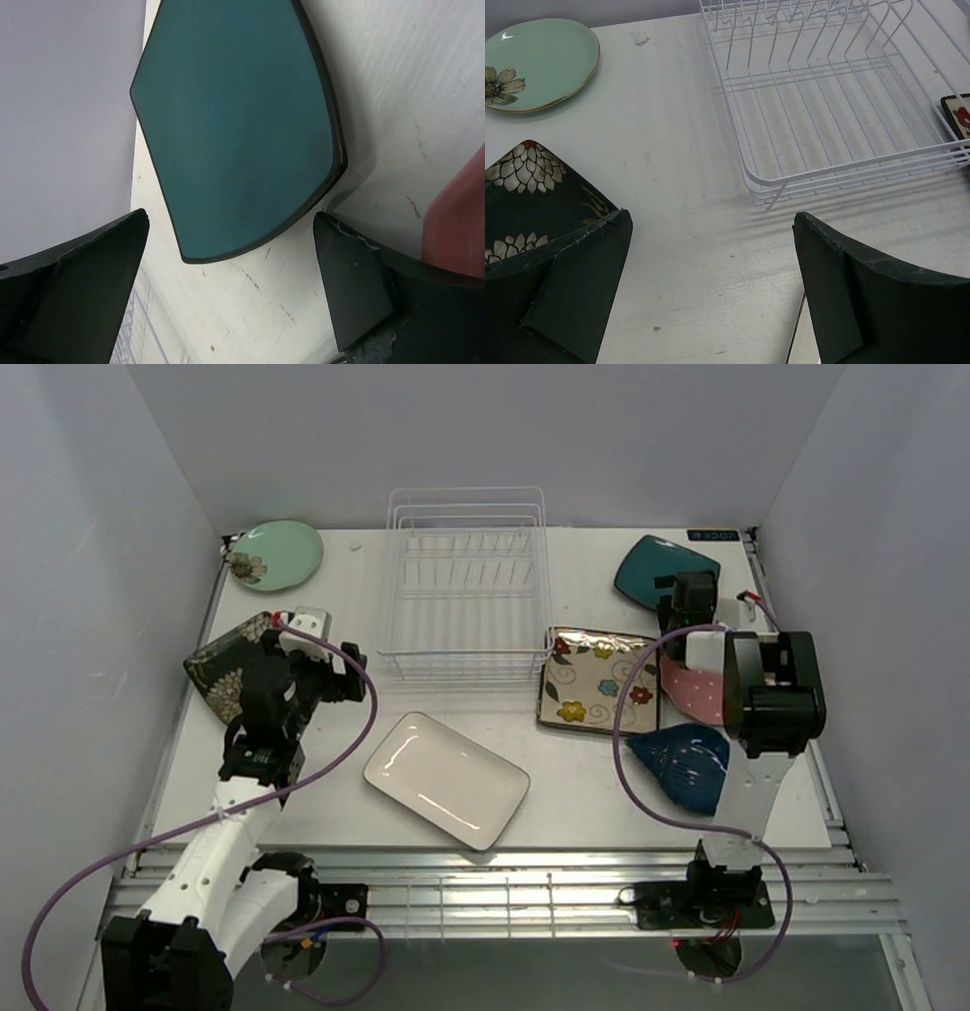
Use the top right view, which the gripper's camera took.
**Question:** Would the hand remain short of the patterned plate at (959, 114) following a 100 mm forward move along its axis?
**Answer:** yes

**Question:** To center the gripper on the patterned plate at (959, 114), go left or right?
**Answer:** Hmm, right.

